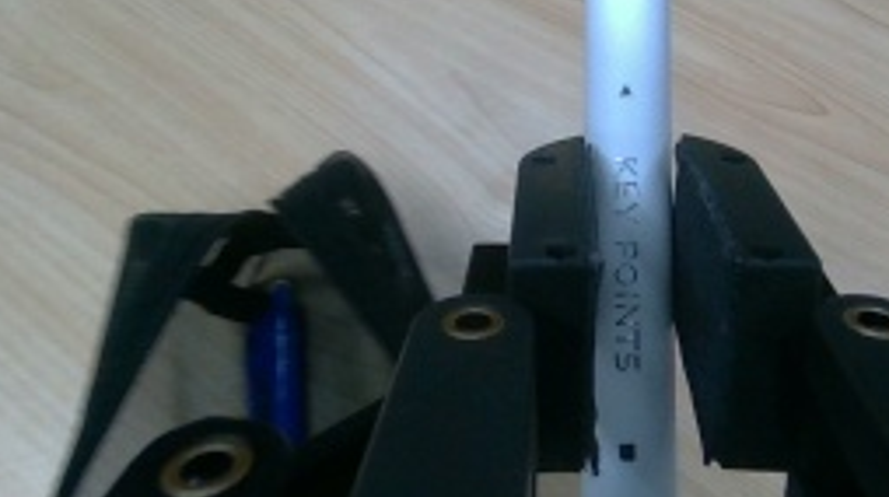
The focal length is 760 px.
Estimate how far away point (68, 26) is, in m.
0.31
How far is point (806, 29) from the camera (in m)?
0.29
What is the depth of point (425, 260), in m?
0.25
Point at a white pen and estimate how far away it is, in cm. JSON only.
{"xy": [631, 477], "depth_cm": 8.8}
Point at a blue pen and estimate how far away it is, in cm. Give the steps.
Pixel: (274, 334)
Edges: (246, 362), (306, 362)
Apparent size = 306 − 246 = 60 px
True size ≈ 1.8 cm
Distance from the camera = focal length × true size / apparent size = 760 × 1.8 / 60 = 22.8 cm
